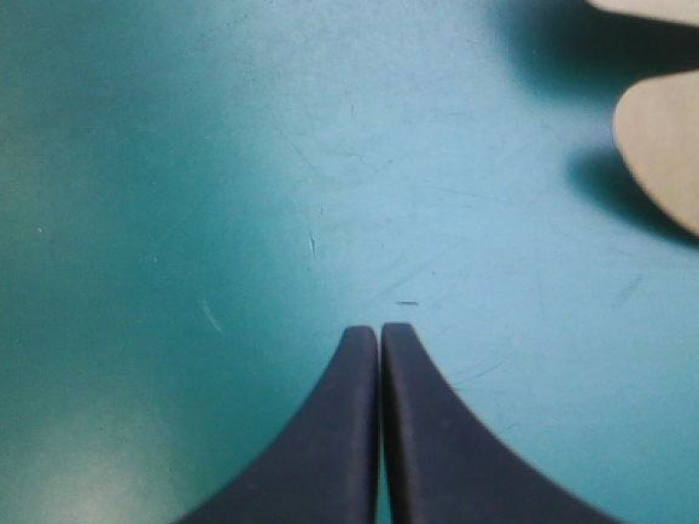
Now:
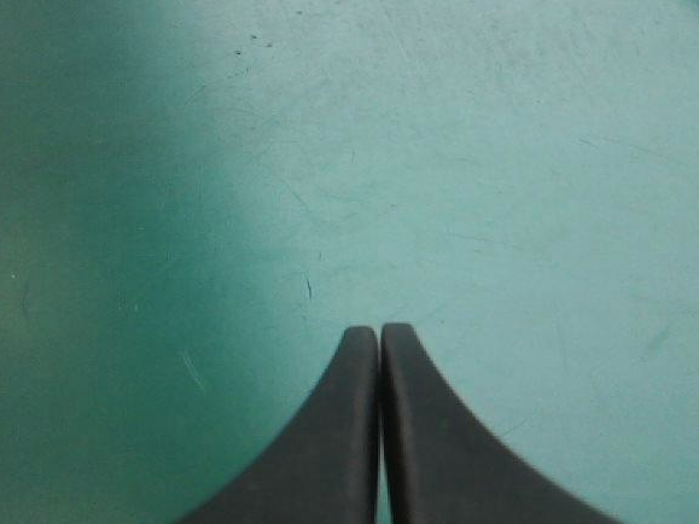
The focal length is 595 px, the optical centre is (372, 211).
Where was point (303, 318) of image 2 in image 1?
[307, 268]
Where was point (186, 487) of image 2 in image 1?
[210, 414]
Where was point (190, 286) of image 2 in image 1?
[203, 239]
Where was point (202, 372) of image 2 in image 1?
[218, 317]
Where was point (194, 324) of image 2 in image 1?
[209, 274]
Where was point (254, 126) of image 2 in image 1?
[255, 78]
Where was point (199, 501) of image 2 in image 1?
[222, 426]
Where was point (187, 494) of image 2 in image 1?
[211, 420]
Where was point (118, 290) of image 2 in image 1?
[138, 242]
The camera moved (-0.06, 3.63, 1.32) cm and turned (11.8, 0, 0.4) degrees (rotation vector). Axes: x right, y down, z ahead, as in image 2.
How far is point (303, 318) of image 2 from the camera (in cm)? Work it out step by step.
Same point in image 1: (307, 268)
Lens distortion: small
With the camera's turn undone = (307, 268) rotated by (-11.8, 0, -0.4) degrees = (305, 396)
Shift in y = 396 - 318 = 78 px
Pixels from centre = 396 - 211 = 185 px
Depth = (focal length · move down - pixels from centre · move ahead) / shift = (595 · 3.63 - 185 · 1.32) / 78 = (2159.85 - 244.2) / 78 = 1915.65 / 78 = 24.6 cm
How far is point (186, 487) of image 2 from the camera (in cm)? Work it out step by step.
Same point in image 1: (210, 414)
Lens distortion: small
With the camera's turn undone = (210, 414) rotated by (-11.8, 0, -0.4) degrees = (196, 565)
Shift in y = 565 - 487 = 78 px
Pixels from centre = 565 - 211 = 354 px
Depth = (focal length · move down - pixels from centre · move ahead) / shift = (595 · 3.63 - 354 · 1.32) / 78 = (2159.85 - 467.28) / 78 = 1692.57 / 78 = 21.7 cm
